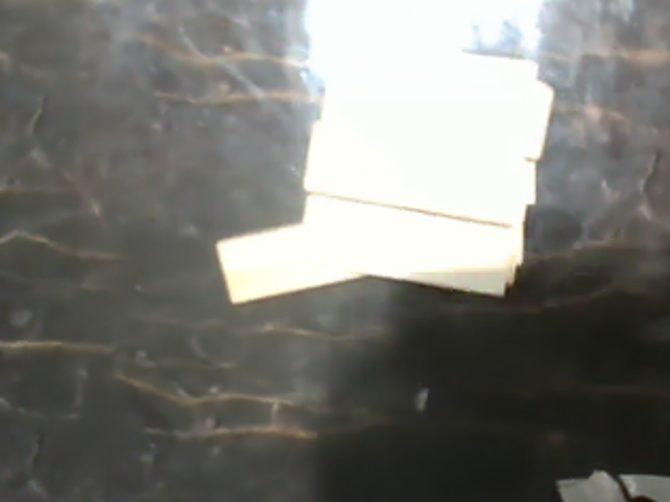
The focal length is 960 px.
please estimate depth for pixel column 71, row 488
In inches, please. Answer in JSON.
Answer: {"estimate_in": 17.5}
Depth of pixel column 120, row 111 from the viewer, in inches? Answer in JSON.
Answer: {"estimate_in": 16.5}
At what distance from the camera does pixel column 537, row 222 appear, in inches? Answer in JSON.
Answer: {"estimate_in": 16.1}
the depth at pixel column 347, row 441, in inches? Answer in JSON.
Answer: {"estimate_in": 17.0}
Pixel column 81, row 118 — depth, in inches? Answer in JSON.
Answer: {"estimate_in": 16.6}
